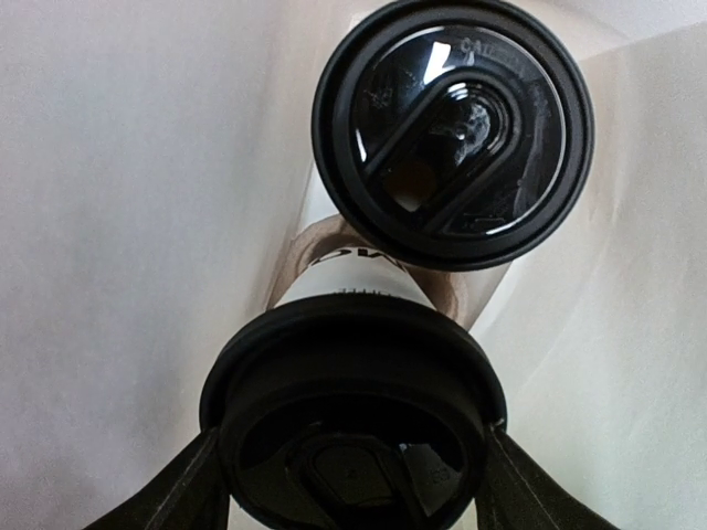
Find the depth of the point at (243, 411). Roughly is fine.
0.08 metres
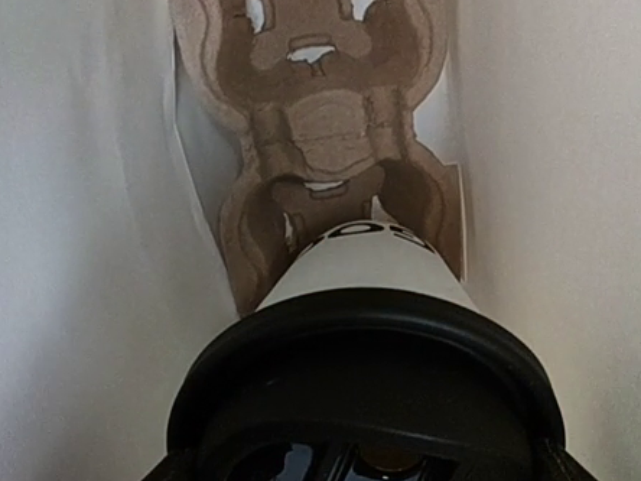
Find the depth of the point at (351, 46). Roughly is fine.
0.19 metres
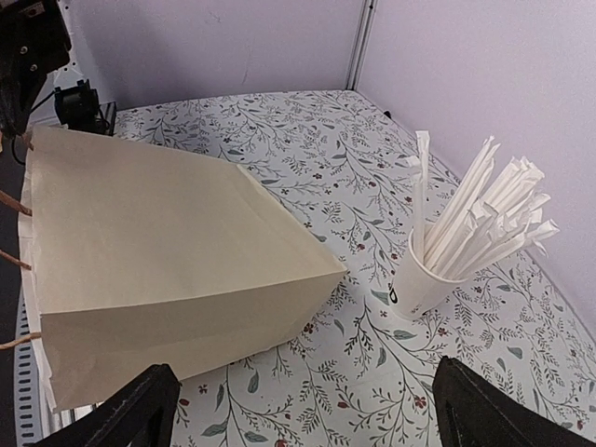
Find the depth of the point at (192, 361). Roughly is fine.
0.22 metres
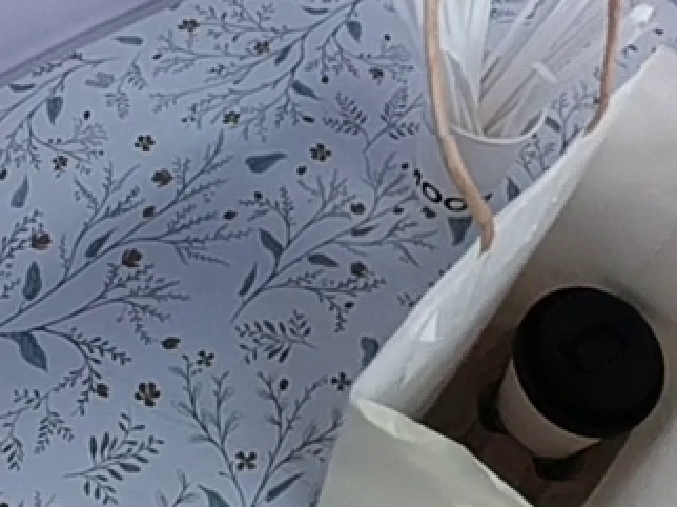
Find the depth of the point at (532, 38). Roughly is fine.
0.45 metres
